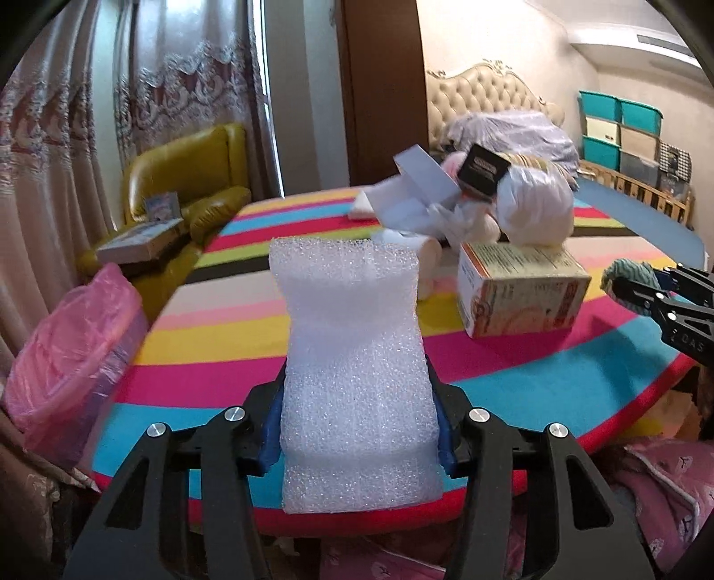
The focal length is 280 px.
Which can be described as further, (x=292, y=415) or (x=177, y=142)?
(x=177, y=142)

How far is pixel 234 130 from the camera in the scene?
126.4 centimetres

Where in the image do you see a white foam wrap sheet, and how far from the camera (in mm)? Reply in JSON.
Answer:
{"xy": [352, 312], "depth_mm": 91}

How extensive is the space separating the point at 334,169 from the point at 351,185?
776 mm

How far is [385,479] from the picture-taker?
2.61 inches

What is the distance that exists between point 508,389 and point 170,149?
1751 millimetres

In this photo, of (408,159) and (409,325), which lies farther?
(408,159)

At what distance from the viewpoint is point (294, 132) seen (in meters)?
1.333

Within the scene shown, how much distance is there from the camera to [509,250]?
7.10 inches

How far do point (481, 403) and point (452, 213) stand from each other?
0.171 metres

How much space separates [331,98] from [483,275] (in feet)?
5.097

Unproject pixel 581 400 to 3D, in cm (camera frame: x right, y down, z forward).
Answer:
(14.0, 6.7, 12.1)

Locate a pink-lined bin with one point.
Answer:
[71,348]

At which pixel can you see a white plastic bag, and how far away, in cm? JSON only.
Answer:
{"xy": [536, 210], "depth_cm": 16.2}

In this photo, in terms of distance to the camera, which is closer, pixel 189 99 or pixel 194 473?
pixel 194 473

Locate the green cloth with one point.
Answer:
(629, 272)

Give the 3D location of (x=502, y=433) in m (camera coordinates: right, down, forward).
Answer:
(0.040, 0.039, 0.062)

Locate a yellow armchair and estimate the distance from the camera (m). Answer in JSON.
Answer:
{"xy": [178, 179], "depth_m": 1.165}

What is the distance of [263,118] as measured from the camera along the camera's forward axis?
1.361 meters

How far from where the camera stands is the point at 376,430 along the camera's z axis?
72 millimetres

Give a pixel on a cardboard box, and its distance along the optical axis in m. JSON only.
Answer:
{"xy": [522, 290], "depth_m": 0.156}

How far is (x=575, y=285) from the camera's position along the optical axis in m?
0.153

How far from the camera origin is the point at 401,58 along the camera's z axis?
60.9 centimetres
